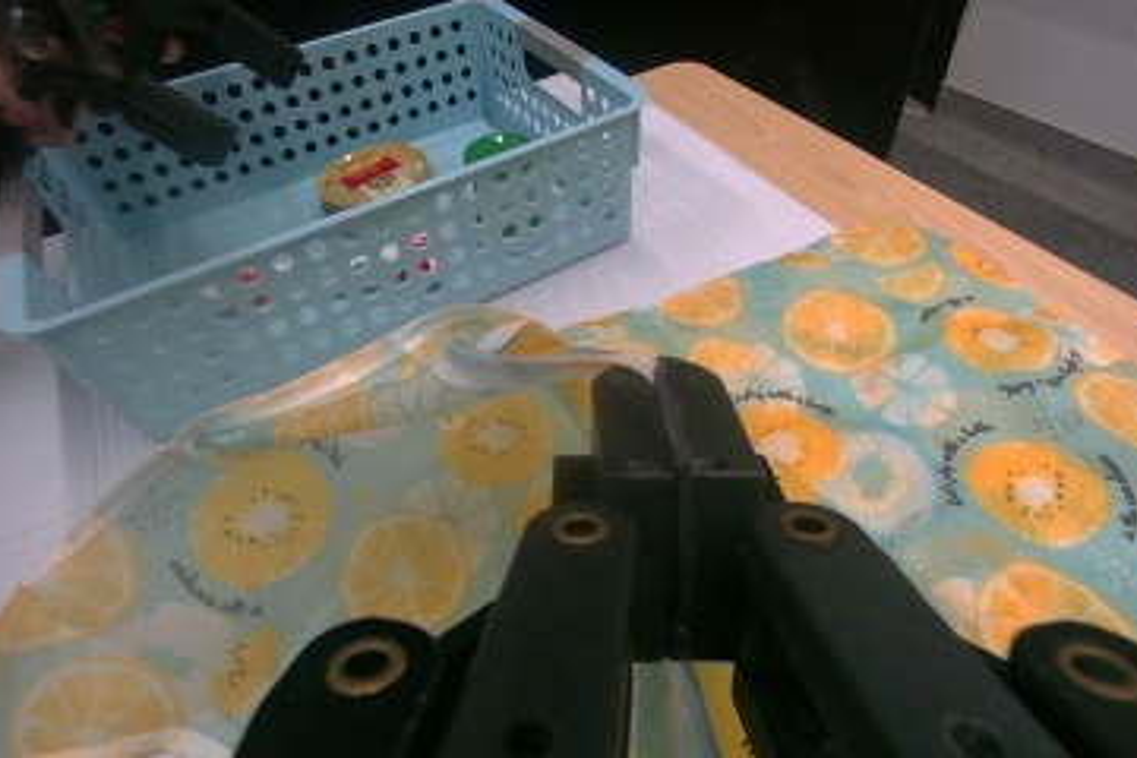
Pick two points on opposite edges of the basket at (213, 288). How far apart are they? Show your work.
True size ≈ 29.3 cm
Opposite edges: (4, 330), (615, 70)
Apparent size = sqrt((615 - 4)^2 + (330 - 70)^2) = 664 px
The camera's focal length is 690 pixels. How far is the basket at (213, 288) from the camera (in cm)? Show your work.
Distance from the camera = focal length * true size / apparent size = 690 * 29.3 / 664 = 30.4 cm
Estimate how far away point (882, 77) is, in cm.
123.2
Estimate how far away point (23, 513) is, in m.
0.300
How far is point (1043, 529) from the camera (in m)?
0.249
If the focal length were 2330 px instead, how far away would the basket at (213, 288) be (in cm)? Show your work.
Distance from the camera = focal length * true size / apparent size = 2330 * 29.3 / 664 = 102.8 cm
